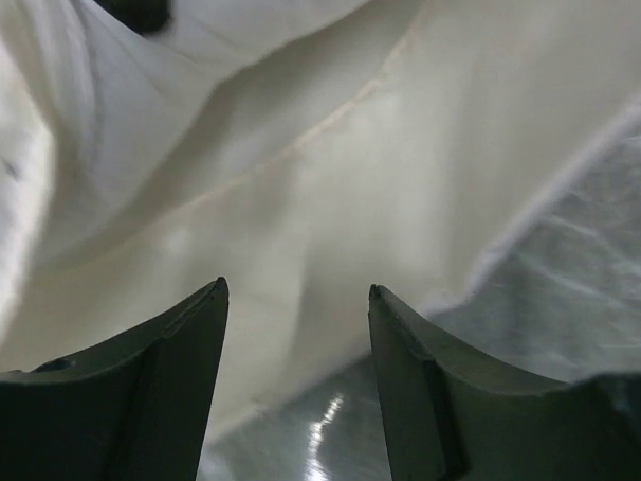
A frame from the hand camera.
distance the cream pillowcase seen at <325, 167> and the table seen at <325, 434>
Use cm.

Roughly 14.6 cm.

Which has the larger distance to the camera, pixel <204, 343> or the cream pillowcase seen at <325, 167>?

The cream pillowcase seen at <325, 167>.

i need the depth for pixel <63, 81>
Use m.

Roughly 0.104 m.

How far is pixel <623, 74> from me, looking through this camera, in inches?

Roughly 9.0 in.

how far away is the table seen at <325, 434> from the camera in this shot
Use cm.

Roughly 20.7 cm.

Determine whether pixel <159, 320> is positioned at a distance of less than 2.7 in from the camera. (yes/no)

No.

